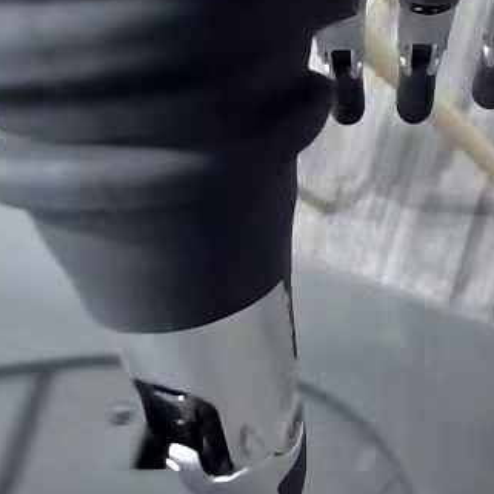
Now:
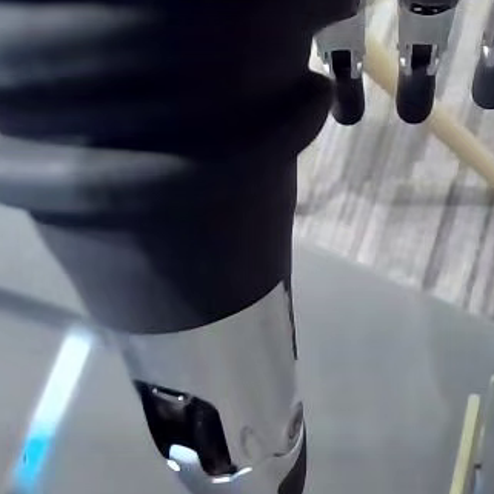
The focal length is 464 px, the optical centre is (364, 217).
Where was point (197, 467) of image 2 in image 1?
on the gripper
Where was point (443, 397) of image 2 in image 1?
out of view
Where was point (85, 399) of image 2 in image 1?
hidden
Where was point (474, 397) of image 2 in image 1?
out of view
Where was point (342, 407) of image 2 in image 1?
[442, 424]
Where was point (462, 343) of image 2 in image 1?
out of view
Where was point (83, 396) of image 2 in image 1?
hidden
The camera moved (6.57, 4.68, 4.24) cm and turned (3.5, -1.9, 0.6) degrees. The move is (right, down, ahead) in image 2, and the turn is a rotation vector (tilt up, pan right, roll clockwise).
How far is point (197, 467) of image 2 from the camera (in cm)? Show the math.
In image 1: it moves with the camera, so can't triangulate
Depth ≈ 6.3 cm
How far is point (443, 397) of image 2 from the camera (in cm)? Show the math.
In image 1: out of view, so can't triangulate
Depth ≈ 27.0 cm
